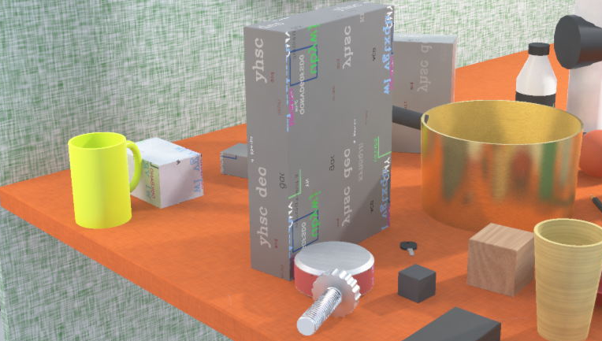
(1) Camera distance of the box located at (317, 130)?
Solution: 103 cm
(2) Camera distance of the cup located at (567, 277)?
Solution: 88 cm
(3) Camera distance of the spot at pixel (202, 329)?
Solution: 166 cm
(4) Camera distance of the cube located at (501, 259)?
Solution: 100 cm
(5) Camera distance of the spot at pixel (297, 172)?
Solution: 101 cm
